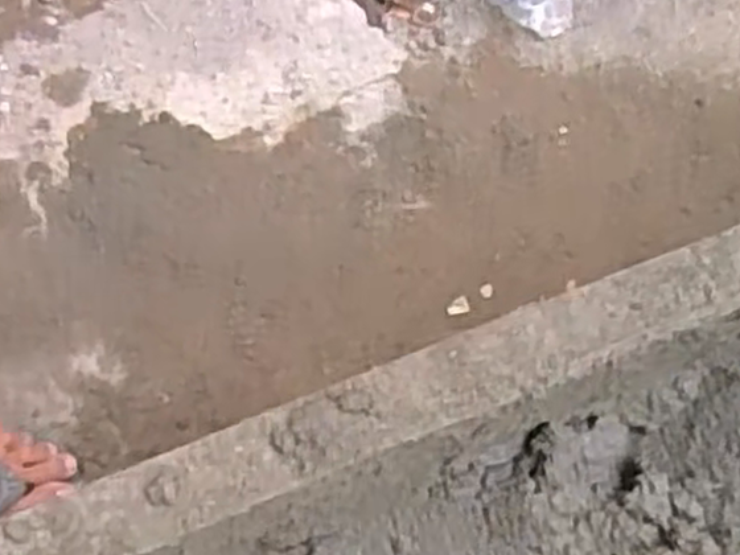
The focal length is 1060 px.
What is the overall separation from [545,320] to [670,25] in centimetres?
61.1

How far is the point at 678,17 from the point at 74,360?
71.2cm

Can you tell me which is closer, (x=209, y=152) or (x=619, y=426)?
(x=619, y=426)

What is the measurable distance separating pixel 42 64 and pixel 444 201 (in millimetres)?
418

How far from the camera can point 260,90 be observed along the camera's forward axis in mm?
1070

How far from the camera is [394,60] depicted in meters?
1.10

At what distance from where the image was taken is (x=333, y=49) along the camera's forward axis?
3.588ft

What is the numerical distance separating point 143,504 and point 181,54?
0.59 metres

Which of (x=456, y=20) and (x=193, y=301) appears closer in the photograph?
(x=193, y=301)

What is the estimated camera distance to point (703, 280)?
25.49 inches

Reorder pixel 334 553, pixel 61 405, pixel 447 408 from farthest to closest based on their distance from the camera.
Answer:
pixel 61 405, pixel 334 553, pixel 447 408

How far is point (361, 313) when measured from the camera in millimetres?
1007

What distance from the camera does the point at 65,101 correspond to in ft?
3.43

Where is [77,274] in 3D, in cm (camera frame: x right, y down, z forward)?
(-26.2, -0.4, 96.8)

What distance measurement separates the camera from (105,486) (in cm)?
59.4

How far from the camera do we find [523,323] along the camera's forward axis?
63.4 cm

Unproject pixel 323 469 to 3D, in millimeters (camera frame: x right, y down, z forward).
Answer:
(-26, 107, 599)

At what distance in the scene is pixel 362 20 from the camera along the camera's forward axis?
43.86 inches

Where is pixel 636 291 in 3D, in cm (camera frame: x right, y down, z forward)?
(16.4, 0.8, 64.5)

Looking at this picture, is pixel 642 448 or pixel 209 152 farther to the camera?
pixel 209 152

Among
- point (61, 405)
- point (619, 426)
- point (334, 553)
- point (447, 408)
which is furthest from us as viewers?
point (61, 405)

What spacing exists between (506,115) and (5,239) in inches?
19.99

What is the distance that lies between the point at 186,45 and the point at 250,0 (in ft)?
0.28
